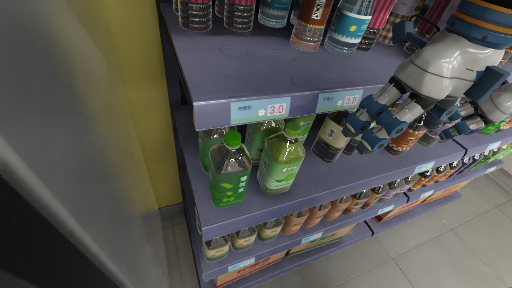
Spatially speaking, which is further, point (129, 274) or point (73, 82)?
point (129, 274)

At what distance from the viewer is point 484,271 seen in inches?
56.51

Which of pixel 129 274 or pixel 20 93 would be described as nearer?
pixel 20 93

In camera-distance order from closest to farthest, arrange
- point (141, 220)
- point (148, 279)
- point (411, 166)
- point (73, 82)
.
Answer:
point (73, 82)
point (148, 279)
point (141, 220)
point (411, 166)

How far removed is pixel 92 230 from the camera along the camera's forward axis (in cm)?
25.4

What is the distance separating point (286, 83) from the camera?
37.7 cm

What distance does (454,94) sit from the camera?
0.769ft

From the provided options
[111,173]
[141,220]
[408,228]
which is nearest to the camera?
[111,173]

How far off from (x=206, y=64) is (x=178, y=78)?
37.4 cm

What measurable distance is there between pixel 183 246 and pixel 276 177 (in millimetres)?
982

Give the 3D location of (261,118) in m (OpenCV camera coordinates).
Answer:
(0.009, -0.040, 0.358)

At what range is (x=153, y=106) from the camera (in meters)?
0.815

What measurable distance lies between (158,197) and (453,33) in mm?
1280

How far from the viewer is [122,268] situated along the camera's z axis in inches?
13.62

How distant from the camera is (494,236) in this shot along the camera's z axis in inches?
64.40

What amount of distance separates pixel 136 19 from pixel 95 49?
0.247m

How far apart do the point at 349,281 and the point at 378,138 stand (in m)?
1.327

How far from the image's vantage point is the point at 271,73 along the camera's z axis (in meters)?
0.393

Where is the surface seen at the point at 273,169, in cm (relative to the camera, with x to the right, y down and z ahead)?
(4.0, 5.8, 51.4)

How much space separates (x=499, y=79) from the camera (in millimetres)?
208

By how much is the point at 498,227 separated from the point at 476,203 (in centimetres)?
20.0

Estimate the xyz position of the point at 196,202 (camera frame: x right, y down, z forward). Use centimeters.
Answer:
(-14.1, 13.9, 53.9)

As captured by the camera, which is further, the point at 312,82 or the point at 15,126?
the point at 312,82
